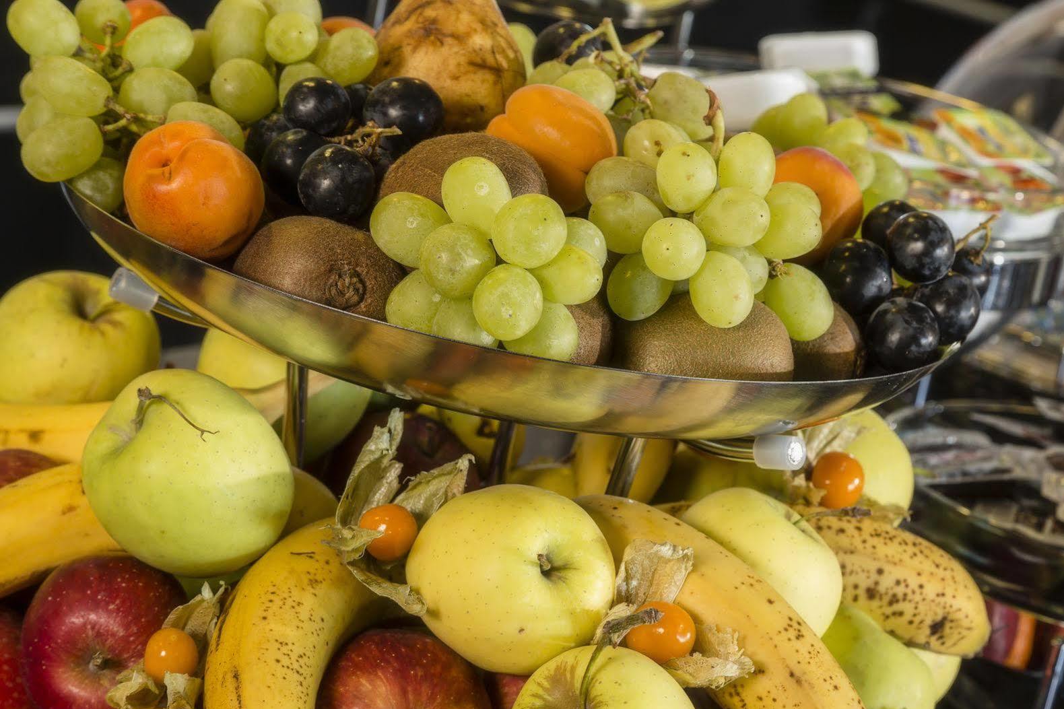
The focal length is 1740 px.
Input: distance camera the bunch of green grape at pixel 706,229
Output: About 626 mm
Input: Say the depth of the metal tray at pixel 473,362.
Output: About 566 mm
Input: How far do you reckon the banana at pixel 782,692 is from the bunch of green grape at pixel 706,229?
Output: About 172 mm
